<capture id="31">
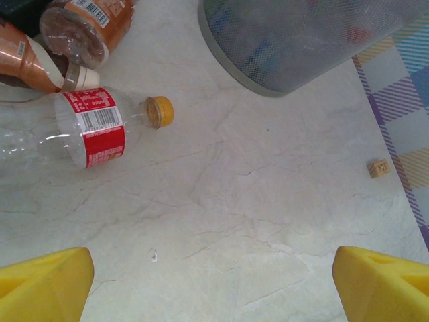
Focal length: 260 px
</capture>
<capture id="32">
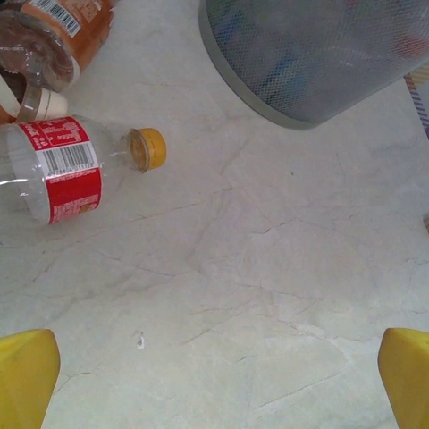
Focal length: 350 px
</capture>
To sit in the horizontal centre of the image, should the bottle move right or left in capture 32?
right
